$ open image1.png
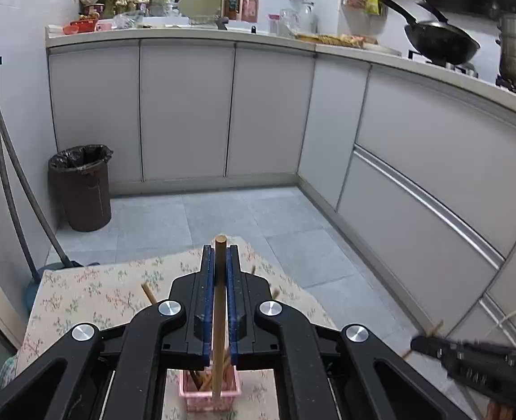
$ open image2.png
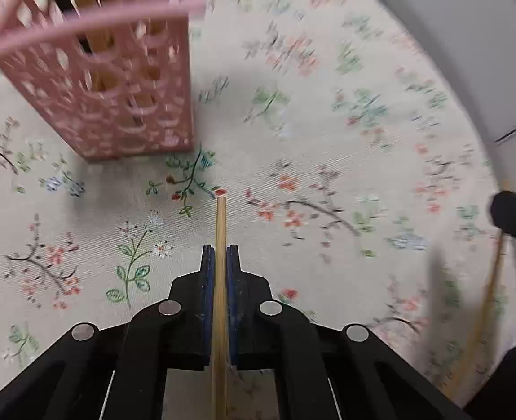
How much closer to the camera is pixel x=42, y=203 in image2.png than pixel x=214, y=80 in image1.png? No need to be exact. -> 96 cm
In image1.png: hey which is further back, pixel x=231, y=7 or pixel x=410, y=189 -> pixel x=231, y=7
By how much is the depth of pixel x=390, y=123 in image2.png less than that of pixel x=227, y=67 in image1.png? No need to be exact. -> 90 cm
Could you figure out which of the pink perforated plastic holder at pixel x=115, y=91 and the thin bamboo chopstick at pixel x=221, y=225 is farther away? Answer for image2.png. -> the thin bamboo chopstick
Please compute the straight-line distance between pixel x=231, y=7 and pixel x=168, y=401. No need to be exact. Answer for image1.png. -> approximately 187 cm
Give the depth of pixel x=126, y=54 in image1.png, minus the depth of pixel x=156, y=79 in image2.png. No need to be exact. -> 81 cm
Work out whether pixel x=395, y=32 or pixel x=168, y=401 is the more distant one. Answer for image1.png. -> pixel x=395, y=32
